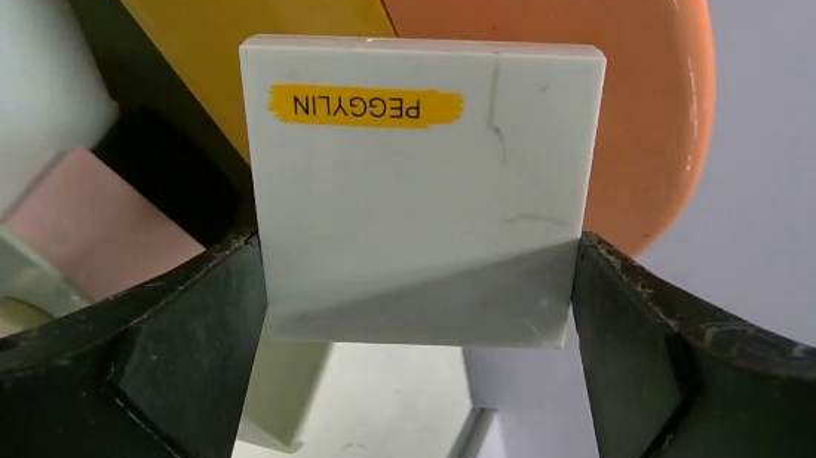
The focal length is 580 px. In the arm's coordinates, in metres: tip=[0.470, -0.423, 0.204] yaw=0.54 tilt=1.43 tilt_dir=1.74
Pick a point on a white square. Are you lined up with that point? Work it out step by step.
White square: at (423, 165)
Where the gripper would land, going straight down: (419, 242)
Offset right in the image ≈ -0.024 m
Offset up in the image ≈ 0.012 m
Image right, in the arm's axes = (cos(yaw), sin(yaw)) = (cos(0.54), sin(0.54)) = (0.858, 0.514)
Image up, in the arm's axes = (-sin(yaw), cos(yaw)) = (-0.514, 0.858)
Move = offset right * image right + offset up * image up = -0.024 * (0.858, 0.514) + 0.012 * (-0.514, 0.858) = (-0.027, -0.002) m
Target = tip + move = (0.470, -0.423) + (-0.027, -0.002) = (0.443, -0.425) m
Distance to move = sqrt((-0.027)^2 + (-0.002)^2) = 0.027 m
Lined up (within 0.02 m)? 0.027 >= 0.02, so no
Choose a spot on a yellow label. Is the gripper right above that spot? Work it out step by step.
Yellow label: at (294, 104)
Where the gripper would land, going straight down: (419, 242)
Offset right in the image ≈ -0.043 m
Offset up in the image ≈ 0.022 m
Image right, in the arm's axes = (cos(yaw), sin(yaw)) = (cos(0.54), sin(0.54)) = (0.858, 0.514)
Image up, in the arm's axes = (-sin(yaw), cos(yaw)) = (-0.514, 0.858)
Move = offset right * image right + offset up * image up = -0.043 * (0.858, 0.514) + 0.022 * (-0.514, 0.858) = (-0.048, -0.003) m
Target = tip + move = (0.470, -0.423) + (-0.048, -0.003) = (0.422, -0.426) m
Distance to move = sqrt((-0.048)^2 + (-0.003)^2) = 0.048 m
Lined up (within 0.02 m)? 0.048 >= 0.02, so no
